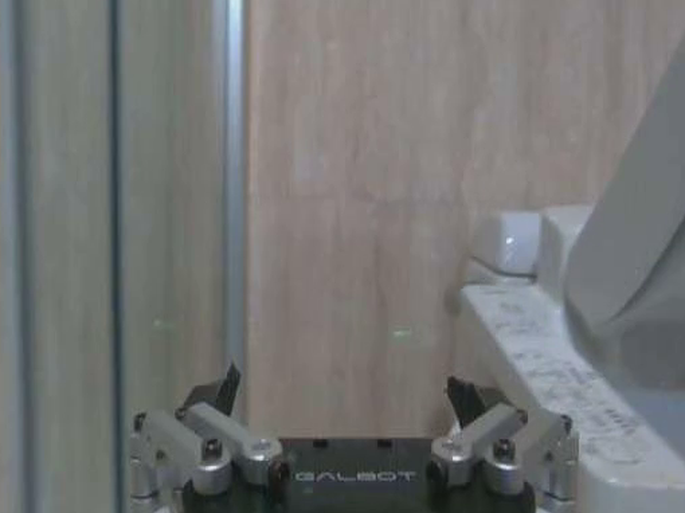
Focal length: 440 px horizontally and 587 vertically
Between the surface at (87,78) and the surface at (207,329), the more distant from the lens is the surface at (207,329).
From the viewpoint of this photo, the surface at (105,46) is 30.8 centimeters away.
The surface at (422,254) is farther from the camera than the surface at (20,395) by 45.2 centimeters.
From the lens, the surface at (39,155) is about 26.6 centimeters away.
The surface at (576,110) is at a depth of 71.6 centimeters.
